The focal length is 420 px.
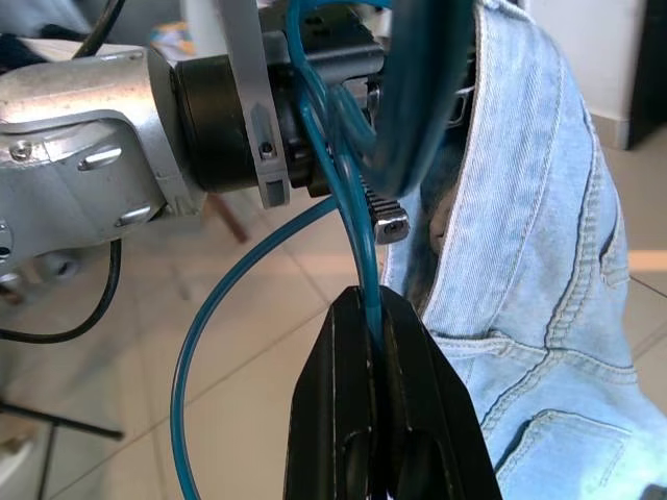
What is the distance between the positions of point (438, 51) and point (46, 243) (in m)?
0.154

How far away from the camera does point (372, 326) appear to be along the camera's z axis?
8.5cm

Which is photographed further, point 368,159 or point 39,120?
point 39,120

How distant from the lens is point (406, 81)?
0.063 meters

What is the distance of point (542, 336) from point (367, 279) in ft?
0.430

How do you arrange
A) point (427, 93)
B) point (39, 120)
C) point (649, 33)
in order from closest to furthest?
1. point (427, 93)
2. point (39, 120)
3. point (649, 33)

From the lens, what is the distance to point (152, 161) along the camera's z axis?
14.6 centimetres

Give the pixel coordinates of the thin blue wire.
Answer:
(364, 259)

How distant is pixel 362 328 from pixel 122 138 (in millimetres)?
109

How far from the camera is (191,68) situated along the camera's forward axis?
155 millimetres

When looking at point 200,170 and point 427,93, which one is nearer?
point 427,93

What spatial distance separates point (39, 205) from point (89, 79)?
0.045 metres

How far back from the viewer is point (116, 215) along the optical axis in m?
0.155

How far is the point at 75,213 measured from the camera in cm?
14.7

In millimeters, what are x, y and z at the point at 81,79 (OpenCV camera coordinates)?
(-82, -54, 137)

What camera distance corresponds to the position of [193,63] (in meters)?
0.158

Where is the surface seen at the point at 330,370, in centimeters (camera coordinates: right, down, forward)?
(0.0, 2.2, 7.4)

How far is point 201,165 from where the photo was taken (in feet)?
0.528
